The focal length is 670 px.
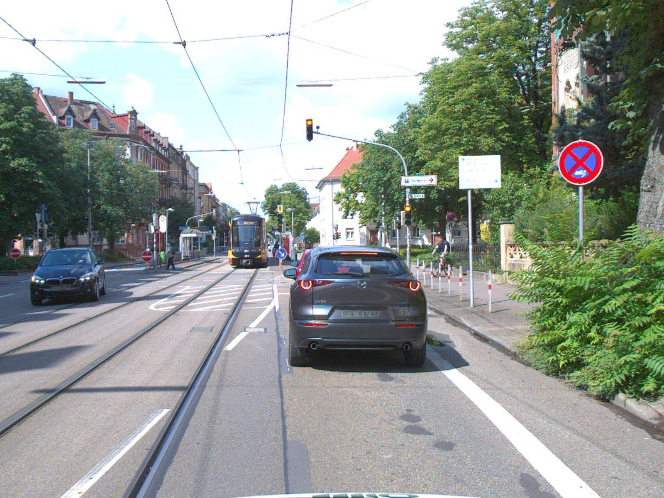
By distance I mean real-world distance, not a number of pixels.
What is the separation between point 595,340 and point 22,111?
48062mm

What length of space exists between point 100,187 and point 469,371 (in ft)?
198

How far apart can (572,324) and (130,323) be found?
28.5 ft

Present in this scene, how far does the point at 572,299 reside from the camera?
8.25m

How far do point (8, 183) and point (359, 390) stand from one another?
45536mm

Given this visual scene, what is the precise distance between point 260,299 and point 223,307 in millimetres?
2643

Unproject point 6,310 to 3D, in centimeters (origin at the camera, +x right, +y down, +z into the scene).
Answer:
(-876, 158, 1798)

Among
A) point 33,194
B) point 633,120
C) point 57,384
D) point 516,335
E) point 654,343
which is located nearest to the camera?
point 654,343

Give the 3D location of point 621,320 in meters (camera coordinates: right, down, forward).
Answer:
(3.39, 0.80, 7.87)

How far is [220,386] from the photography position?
24.1 ft

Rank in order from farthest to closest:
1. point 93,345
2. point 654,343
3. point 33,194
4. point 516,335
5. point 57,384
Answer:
point 33,194, point 516,335, point 93,345, point 57,384, point 654,343

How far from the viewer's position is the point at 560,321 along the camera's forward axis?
8522 mm

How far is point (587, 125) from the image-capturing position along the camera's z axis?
14.3m

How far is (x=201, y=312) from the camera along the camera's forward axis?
15.6 meters

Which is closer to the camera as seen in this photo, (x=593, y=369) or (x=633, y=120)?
(x=593, y=369)

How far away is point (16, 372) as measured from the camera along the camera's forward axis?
27.7 ft

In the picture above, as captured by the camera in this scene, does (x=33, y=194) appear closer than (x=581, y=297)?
No

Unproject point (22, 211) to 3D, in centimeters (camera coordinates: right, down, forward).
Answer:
(-2173, -255, 4700)

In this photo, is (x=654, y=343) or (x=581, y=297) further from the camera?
(x=581, y=297)

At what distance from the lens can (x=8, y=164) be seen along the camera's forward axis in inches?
1796

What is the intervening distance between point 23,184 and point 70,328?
38533mm

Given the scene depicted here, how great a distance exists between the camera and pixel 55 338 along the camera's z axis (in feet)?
37.7

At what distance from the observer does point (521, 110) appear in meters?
37.1
